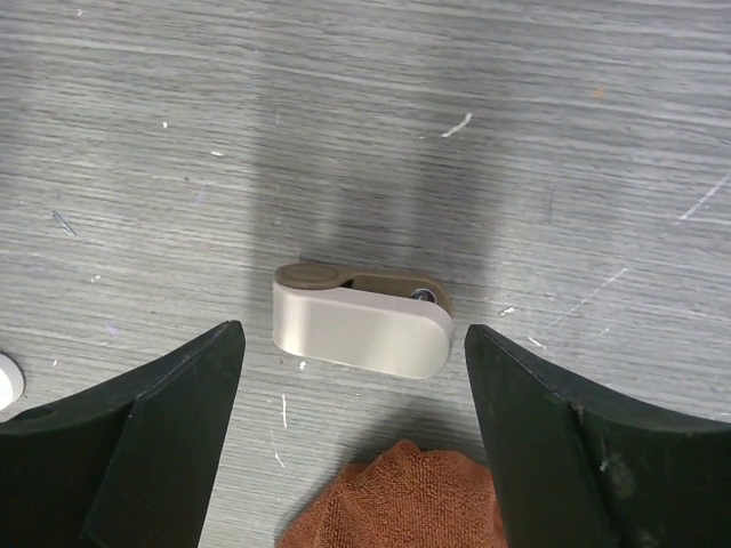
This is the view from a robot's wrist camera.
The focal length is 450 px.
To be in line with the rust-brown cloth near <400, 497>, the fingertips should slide 0.018 m to the right.
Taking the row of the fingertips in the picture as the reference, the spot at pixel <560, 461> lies below it.
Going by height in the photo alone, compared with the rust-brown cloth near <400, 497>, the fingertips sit higher.
